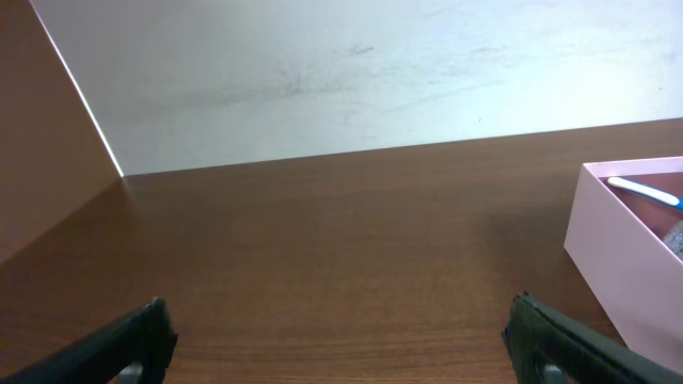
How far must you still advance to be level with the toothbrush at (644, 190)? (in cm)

18.8

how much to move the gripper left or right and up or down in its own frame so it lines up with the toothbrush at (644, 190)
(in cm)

right: 25.1, then down: 5.1

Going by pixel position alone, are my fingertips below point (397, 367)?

no

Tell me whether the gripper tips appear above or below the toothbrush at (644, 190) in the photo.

below

